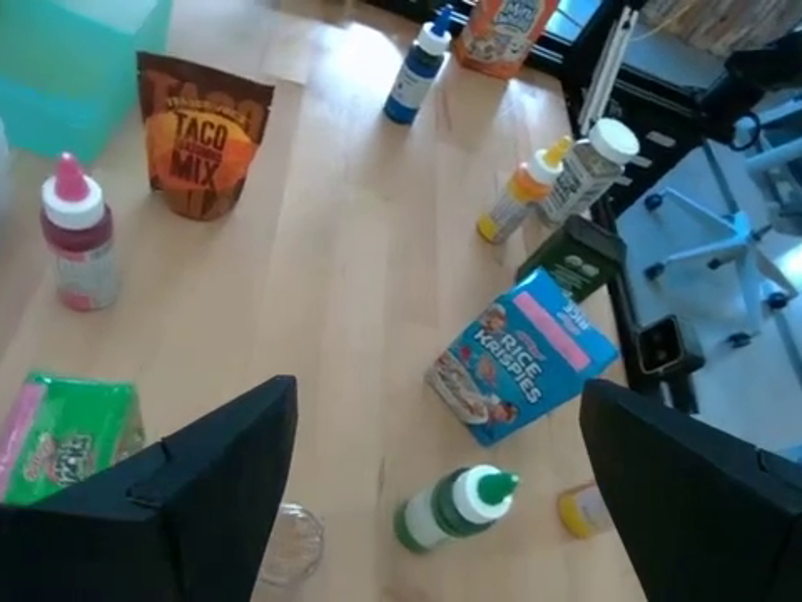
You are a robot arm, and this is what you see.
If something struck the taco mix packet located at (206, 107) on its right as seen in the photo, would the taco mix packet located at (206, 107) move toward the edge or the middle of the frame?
the edge

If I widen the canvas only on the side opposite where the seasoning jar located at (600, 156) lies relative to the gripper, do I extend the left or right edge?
left

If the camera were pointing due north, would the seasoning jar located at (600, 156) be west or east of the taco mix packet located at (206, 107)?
east

